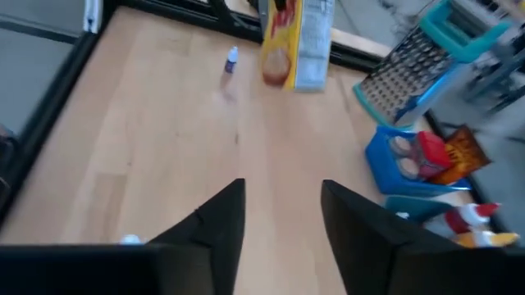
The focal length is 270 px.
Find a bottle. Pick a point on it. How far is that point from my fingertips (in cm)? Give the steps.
Where the fingertips would meet: pixel (287, 191), depth ≈ 10.9 cm
Bottle: pixel (453, 222), depth ≈ 36.3 cm
Ahead = object depth − fingertip depth = 36.3 − 10.9 = 25.4 cm
Right of the fingertips ≈ 25.3 cm
Down from the fingertips ≈ 8.7 cm
Total distance = √(ahead² + right² + down²) = √(25.4² + 25.3² + 8.7²) = 36.9 cm
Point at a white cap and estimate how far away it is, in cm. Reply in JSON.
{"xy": [234, 53], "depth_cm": 48.2}
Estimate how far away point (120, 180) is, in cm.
31.6
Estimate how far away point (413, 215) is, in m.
0.413
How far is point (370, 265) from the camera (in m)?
0.069
